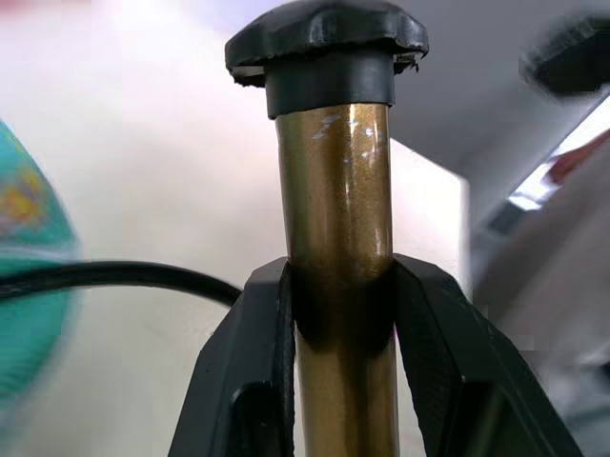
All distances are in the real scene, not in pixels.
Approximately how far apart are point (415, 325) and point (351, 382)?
0.02m

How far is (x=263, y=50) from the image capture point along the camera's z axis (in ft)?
0.23

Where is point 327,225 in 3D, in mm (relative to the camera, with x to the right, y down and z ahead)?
(5, 0, 81)

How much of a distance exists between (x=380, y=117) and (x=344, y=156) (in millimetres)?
12

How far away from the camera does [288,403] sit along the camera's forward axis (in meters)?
0.07

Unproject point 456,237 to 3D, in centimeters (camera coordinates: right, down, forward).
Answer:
(17.6, 1.5, 43.6)

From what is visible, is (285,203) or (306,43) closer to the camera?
(306,43)

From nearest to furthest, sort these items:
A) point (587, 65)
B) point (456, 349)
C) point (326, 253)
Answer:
point (456, 349), point (326, 253), point (587, 65)

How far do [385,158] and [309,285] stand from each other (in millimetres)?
34

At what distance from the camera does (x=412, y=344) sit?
7.8cm

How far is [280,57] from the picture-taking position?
7.2 centimetres

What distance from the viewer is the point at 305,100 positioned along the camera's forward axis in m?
0.08

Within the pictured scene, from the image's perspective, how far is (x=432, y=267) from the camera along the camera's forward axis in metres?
0.08

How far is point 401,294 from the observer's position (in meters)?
0.08

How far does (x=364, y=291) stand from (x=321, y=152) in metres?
0.03

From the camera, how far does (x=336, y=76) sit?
0.07 m

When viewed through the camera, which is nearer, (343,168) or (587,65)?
(343,168)

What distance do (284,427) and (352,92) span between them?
0.06 metres

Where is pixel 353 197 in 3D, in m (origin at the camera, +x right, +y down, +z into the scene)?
(0.010, -0.006, 0.080)

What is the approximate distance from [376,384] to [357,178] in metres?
0.05

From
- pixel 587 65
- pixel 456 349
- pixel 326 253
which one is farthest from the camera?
pixel 587 65

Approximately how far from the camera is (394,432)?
0.10 meters
